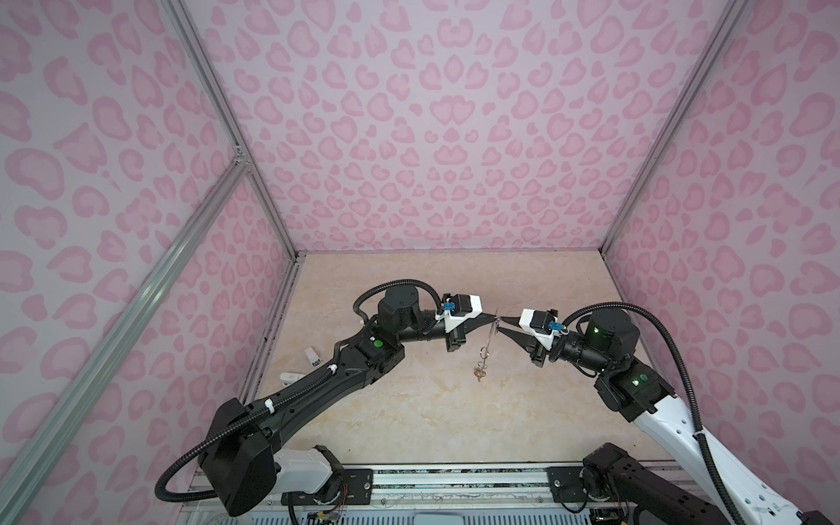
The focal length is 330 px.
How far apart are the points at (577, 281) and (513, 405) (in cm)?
52.1
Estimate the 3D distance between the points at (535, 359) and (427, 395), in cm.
40.5
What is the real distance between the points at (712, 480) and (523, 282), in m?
0.772
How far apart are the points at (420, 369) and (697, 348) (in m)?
0.742
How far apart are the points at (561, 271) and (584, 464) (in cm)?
66.4
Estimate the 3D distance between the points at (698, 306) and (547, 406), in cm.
47.4
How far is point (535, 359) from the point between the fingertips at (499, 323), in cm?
10.6
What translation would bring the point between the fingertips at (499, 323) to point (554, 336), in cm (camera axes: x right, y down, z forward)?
10.4, 2.3, -1.8
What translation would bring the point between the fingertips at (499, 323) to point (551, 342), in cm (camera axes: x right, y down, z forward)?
7.4, 2.3, -8.4
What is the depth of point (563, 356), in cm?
58.6
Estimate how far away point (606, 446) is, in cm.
68.9
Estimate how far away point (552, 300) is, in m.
1.090
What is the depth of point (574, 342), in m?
0.577
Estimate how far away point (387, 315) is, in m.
0.540
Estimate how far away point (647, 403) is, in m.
0.488
